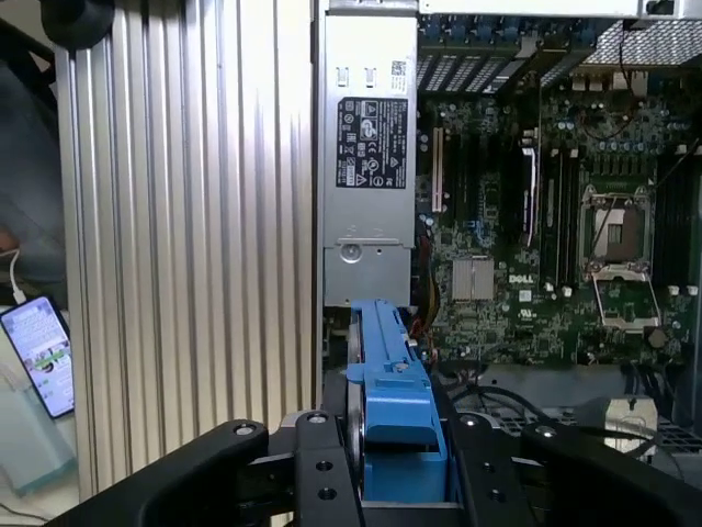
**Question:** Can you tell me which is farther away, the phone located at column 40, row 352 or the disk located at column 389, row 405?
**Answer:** the phone

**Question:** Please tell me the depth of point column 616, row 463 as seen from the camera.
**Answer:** 0.098 m

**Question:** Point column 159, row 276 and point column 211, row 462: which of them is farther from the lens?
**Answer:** point column 159, row 276

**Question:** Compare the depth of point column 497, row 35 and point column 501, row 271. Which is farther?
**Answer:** point column 501, row 271

